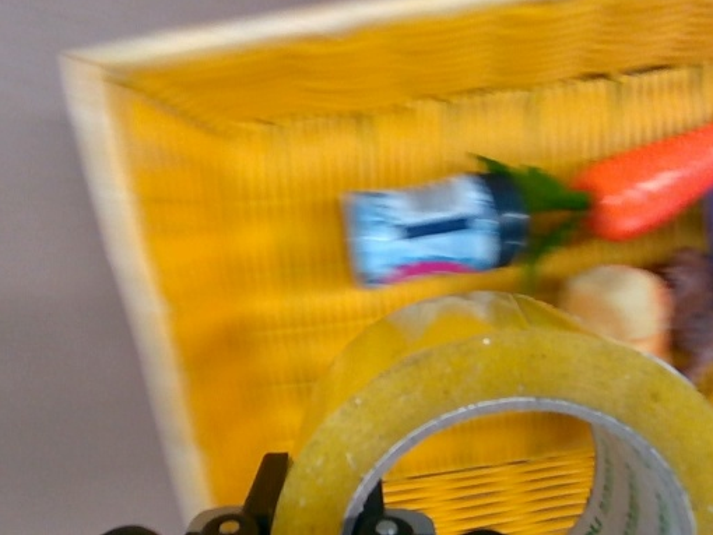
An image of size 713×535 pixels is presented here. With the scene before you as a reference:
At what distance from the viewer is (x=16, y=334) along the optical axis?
0.940 ft

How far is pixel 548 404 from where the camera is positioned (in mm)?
111

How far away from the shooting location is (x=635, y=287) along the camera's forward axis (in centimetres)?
23.8

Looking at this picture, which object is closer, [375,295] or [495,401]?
[495,401]

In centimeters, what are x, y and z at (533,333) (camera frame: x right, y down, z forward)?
(3.6, 1.3, 10.9)

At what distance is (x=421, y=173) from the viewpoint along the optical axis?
276 mm

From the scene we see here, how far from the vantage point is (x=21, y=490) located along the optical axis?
305 mm

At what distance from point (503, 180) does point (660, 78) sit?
0.359 ft

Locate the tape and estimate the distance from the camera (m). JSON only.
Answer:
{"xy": [526, 443], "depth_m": 0.287}

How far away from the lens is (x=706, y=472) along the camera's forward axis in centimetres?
11.1

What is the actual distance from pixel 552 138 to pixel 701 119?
78mm

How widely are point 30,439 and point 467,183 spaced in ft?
0.902

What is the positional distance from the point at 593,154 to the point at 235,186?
18.3 cm

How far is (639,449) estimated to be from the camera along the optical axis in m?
0.114

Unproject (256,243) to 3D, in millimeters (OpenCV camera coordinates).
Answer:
(-52, -12, 281)

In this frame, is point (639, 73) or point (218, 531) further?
point (639, 73)

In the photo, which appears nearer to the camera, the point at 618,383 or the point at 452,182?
the point at 618,383

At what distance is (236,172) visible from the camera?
0.274 meters
